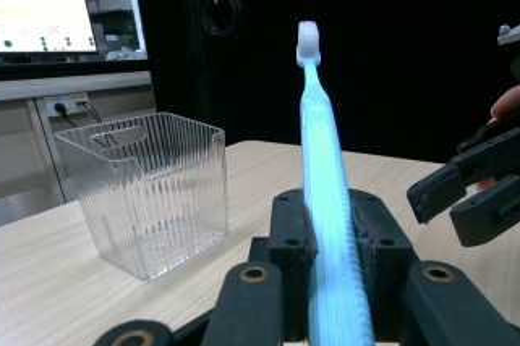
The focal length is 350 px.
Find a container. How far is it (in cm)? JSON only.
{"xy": [151, 144], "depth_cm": 35.1}
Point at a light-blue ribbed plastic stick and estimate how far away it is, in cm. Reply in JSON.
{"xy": [340, 325], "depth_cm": 6.1}
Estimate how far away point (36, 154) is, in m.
1.383
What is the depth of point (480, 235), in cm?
17.9
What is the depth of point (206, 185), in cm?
30.8
